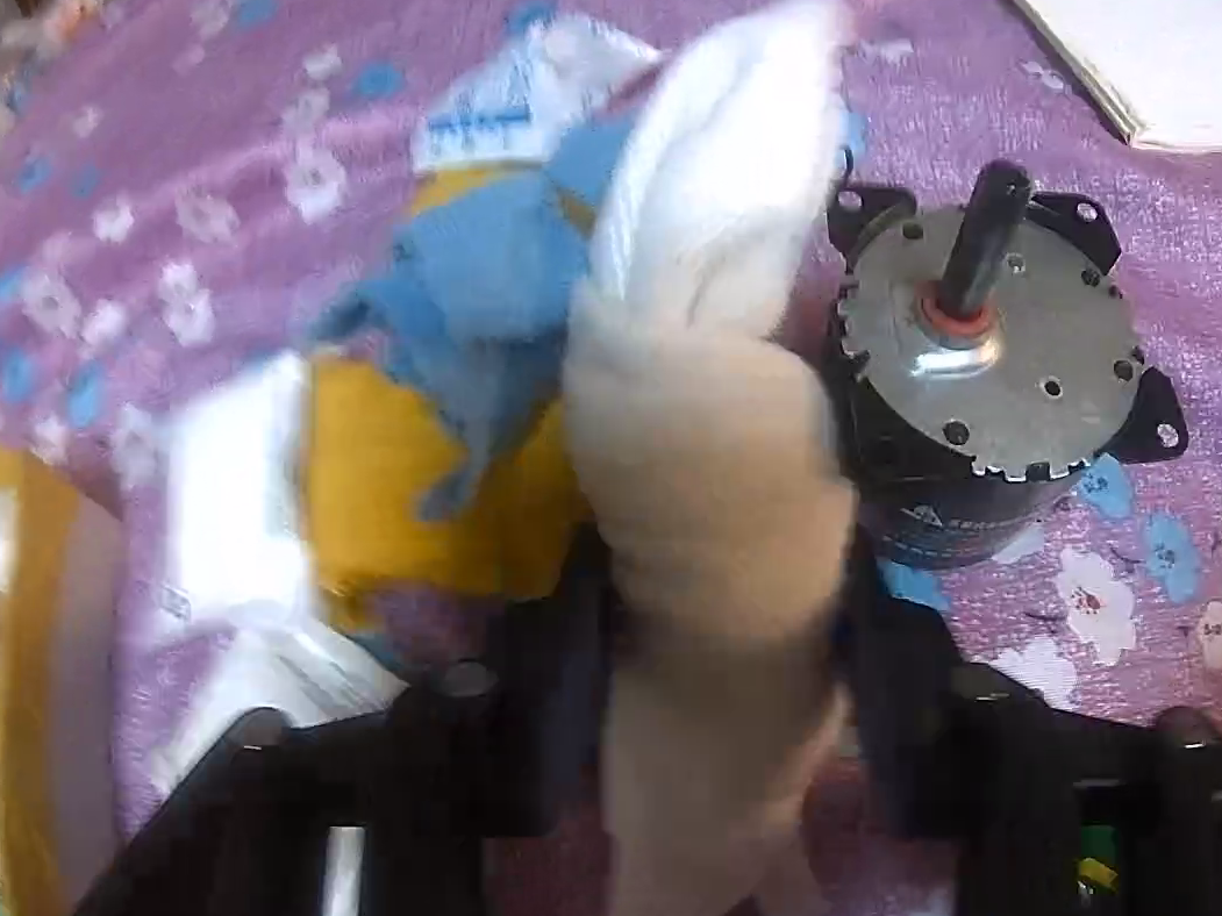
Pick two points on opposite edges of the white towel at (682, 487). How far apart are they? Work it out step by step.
True size ~ 4.2 cm
Edges: (581, 489), (851, 485)
Size in pixels = sqrt((851 - 581)**2 + (489 - 485)**2) = 270 px
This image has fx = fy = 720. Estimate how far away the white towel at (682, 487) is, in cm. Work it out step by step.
Distance from the camera = focal length * true size / size in pixels = 720 * 4.2 / 270 = 11.2 cm
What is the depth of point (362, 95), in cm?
24.3
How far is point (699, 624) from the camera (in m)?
0.099
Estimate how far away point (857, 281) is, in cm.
12.1
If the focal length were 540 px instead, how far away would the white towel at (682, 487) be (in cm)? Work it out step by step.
Distance from the camera = focal length * true size / size in pixels = 540 * 4.2 / 270 = 8.4 cm
